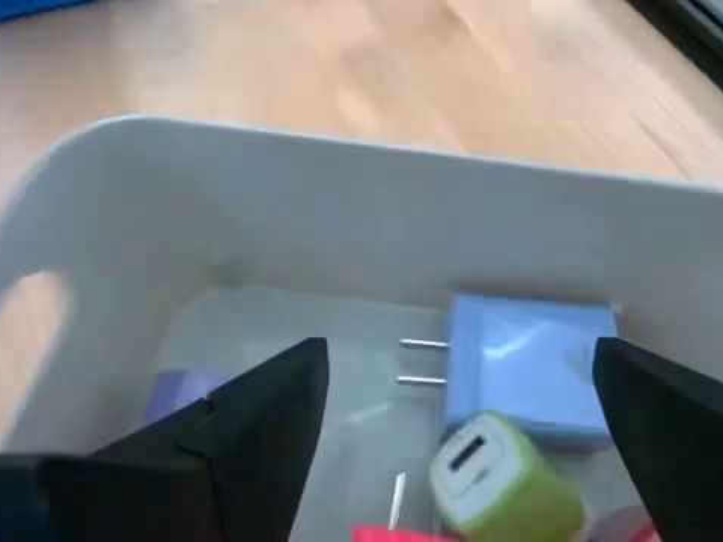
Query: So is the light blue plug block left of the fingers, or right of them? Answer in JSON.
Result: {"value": "right"}
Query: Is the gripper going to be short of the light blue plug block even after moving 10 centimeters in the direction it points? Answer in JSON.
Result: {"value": false}
